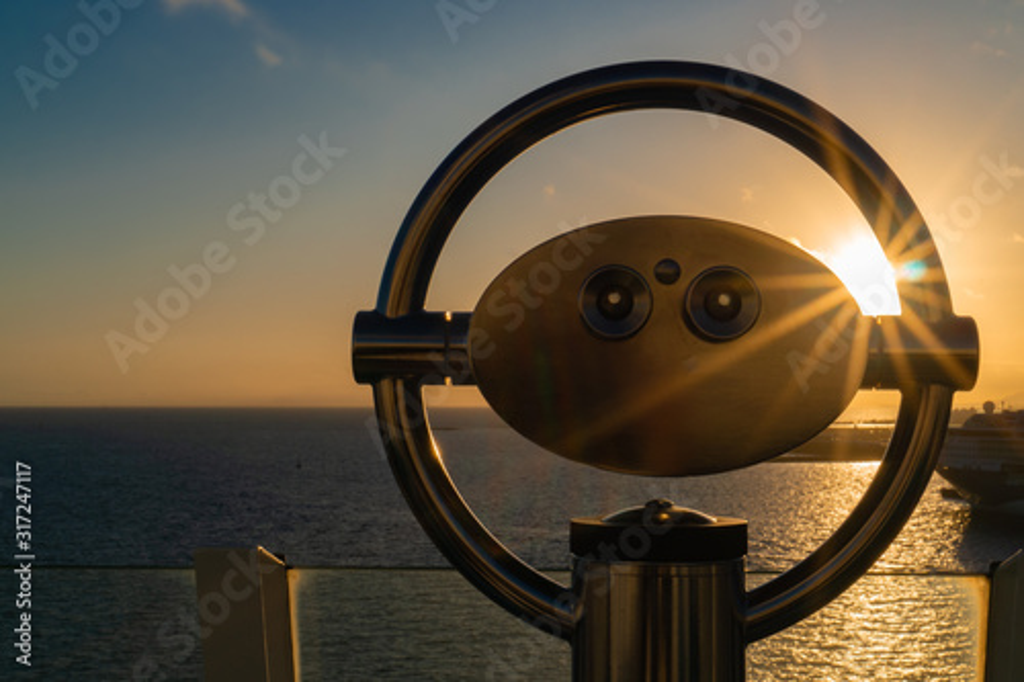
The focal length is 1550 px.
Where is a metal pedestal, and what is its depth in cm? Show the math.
Location: (658, 597)
Edge pixels: (650, 502), (668, 680)
Apparent span = √((668 - 650)² + (680 - 502)²) = 179 px
Real span ≈ 11.1 cm
Depth = focal length · real span / apparent span = 1550 · 11.1 / 179 = 96.1 cm
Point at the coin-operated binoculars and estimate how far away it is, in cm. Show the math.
Location: (666, 375)
Edge pixels: (457, 566), (887, 166)
Apparent span = √((887 - 457)² + (566 - 166)²) = 587 px
Real span ≈ 36.6 cm
Depth = focal length · real span / apparent span = 1550 · 36.6 / 587 = 96.6 cm
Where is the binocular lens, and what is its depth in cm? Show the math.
Location: (721, 304)
Edge pixels: (691, 326), (752, 283)
Apparent span = √((752 - 691)² + (326 - 283)²) = 75 px
Real span ≈ 4.6 cm
Depth = focal length · real span / apparent span = 1550 · 4.6 / 75 = 95.1 cm
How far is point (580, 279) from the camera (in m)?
0.946
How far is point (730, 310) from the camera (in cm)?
95.2
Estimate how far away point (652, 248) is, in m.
0.949
